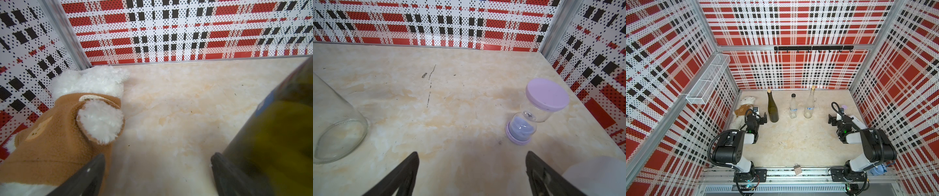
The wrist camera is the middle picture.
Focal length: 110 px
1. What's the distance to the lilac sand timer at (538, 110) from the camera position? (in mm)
132 mm
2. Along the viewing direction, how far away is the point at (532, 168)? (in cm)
9.2 cm
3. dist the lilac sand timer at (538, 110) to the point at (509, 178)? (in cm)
9.9 cm
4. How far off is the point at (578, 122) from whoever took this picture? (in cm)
22.0 cm
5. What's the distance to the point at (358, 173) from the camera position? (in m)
0.150 m
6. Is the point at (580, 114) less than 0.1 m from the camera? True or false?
false
